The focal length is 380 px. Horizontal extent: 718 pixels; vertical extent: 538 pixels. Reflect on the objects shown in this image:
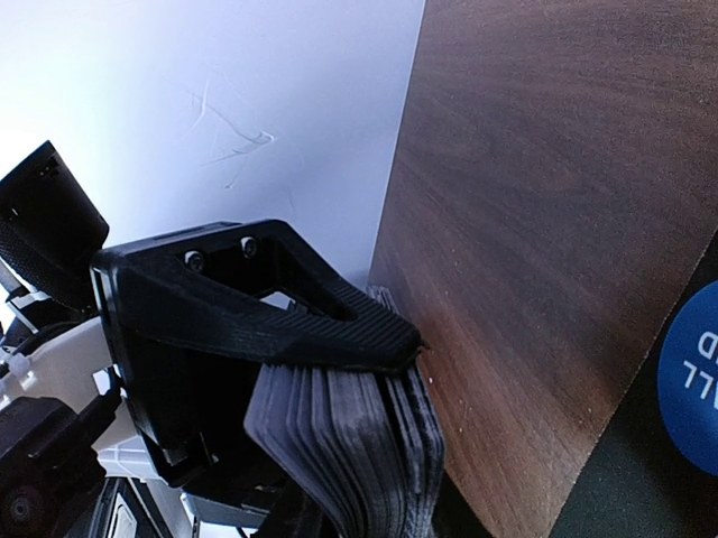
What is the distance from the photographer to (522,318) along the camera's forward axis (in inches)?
6.12

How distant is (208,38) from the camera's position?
334 mm

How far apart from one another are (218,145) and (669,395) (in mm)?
445

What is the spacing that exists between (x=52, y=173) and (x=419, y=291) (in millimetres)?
243

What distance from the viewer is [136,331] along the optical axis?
0.093m

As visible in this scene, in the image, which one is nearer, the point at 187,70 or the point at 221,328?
the point at 221,328

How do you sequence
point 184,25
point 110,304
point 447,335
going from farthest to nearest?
point 184,25, point 447,335, point 110,304

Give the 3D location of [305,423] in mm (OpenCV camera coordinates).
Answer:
(-11, 30, 68)

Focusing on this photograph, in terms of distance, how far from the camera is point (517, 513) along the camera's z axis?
0.133 m

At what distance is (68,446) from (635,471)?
0.527 ft

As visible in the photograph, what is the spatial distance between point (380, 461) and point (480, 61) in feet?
0.719

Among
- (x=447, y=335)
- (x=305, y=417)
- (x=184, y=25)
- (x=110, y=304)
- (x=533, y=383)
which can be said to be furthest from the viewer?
(x=184, y=25)

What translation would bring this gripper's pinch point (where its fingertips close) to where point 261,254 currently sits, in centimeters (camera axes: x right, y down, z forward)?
(-3.5, -5.8, 3.0)

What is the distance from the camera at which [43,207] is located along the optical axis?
4.87 inches

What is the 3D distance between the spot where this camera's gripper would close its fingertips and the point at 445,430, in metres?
0.136

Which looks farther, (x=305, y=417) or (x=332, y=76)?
(x=332, y=76)

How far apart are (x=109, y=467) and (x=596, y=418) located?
401 millimetres

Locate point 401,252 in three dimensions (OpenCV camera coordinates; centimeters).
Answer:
(3.1, -1.2, 32.2)

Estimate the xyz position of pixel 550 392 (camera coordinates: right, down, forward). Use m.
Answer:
(0.072, 0.049, 0.131)

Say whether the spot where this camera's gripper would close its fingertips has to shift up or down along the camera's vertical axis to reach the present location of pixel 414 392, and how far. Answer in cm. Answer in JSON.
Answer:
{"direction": "up", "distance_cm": 2.7}

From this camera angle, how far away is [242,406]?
5.39 inches

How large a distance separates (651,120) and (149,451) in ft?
0.700

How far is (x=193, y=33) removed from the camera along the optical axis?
1.074ft

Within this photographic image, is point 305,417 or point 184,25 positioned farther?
point 184,25

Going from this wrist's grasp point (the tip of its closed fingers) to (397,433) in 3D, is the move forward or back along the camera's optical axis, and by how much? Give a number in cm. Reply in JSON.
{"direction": "back", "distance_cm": 2.2}

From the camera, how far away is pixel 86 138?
0.360 metres

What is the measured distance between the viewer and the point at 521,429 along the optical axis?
14.4cm
